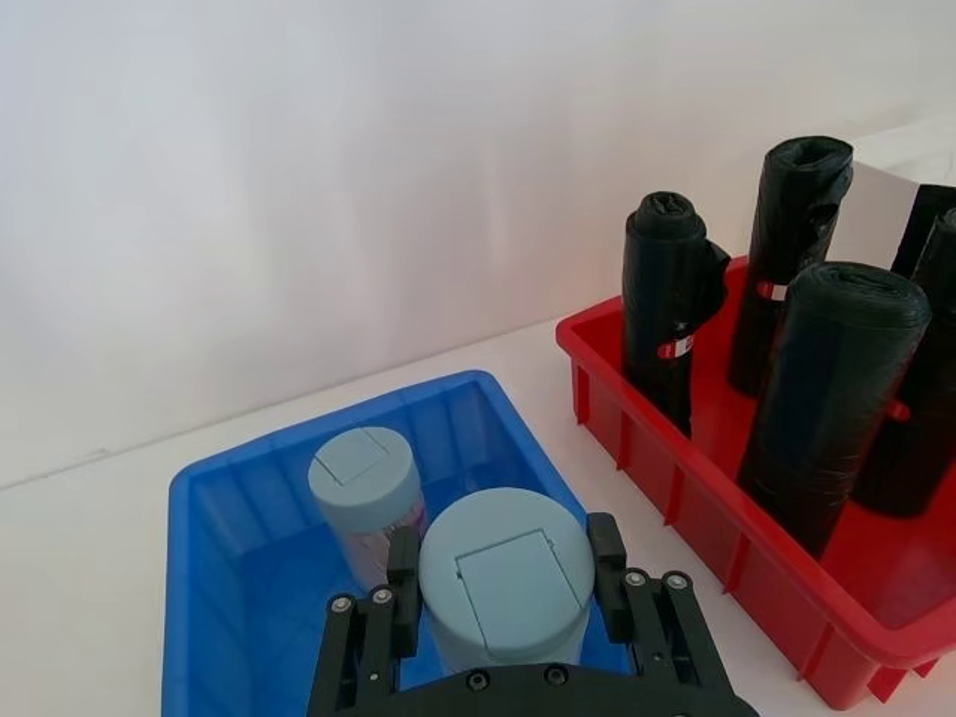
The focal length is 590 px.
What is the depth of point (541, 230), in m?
0.44
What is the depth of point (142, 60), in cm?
29.9
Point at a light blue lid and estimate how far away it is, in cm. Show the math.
Position in the image: (507, 574)
Endpoints: (420, 582), (593, 571)
Span in the image = sqrt((593 - 420)^2 + (582 - 571)^2) = 173 px
Actual span ≈ 4.8 cm
Distance from the camera = focal length * actual span / span in the image = 590 * 4.8 / 173 = 16.4 cm
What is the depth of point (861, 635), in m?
0.20
